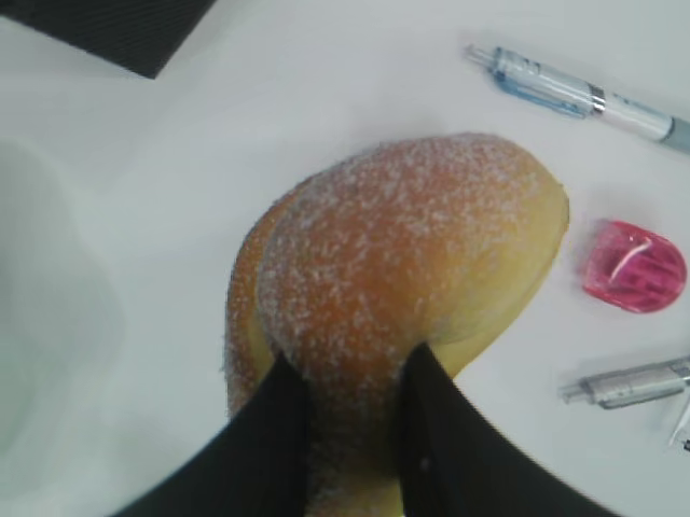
> Please tell me the depth of the sugared bread @ (409, 247) as seen from the camera. (Unit: cm) No need to be exact. Format: JSON
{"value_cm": 10}
> Are the camera and pixel (322, 229) separated by more than 5.4 cm? Format: JSON
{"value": true}
> Which object, pixel (405, 278) or pixel (274, 142), has more distance to the camera? Format: JSON
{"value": "pixel (274, 142)"}
> Calculate the distance from the sugared bread @ (409, 247) to pixel (274, 142). (Unit: cm) No need to be exact. Format: JSON
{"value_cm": 15}
> From the camera's point of view, is pixel (82, 498) more than 40 cm away? Format: JSON
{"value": false}
